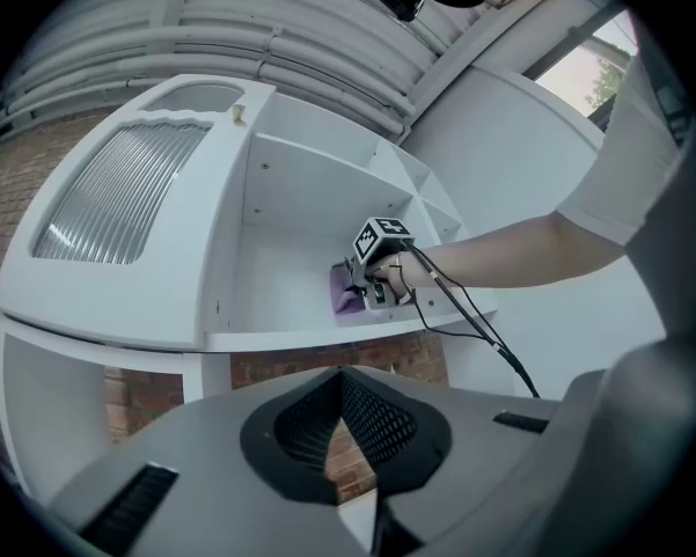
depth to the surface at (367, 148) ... 564 mm.
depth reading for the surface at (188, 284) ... 102 mm.
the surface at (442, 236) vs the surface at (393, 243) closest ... The surface at (393, 243).
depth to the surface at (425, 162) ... 1071 mm.
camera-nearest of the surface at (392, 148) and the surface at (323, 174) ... The surface at (323, 174).
